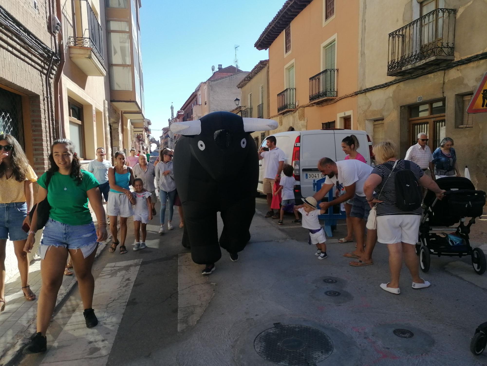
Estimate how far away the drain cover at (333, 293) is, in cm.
366.0
